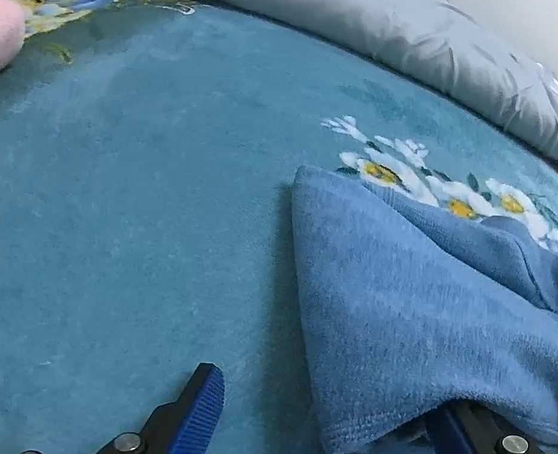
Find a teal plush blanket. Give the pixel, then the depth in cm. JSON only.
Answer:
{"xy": [84, 186], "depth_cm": 15.5}

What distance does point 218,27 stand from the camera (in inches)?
12.41

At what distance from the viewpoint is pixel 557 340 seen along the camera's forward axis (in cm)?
10.2

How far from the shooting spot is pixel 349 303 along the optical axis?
0.380 feet

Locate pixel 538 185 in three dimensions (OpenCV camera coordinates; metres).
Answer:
(0.275, -0.054, 0.321)

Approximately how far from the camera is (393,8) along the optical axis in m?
0.371

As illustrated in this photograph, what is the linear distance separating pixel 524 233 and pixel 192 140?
0.203m

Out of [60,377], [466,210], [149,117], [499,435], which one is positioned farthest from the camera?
[466,210]

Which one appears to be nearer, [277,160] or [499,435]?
[499,435]

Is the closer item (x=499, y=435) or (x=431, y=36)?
(x=499, y=435)

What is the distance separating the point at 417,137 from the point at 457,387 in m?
0.244

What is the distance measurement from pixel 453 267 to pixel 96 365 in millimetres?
136

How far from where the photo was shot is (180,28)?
29.6 centimetres

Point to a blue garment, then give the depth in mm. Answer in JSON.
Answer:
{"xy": [431, 306], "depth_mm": 112}

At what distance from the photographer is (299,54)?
1.054 ft

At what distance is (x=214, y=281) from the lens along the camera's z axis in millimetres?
144

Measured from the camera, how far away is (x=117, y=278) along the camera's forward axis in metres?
0.132

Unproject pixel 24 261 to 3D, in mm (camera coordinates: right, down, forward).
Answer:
(-103, 10, 121)

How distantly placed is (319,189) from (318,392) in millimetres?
95
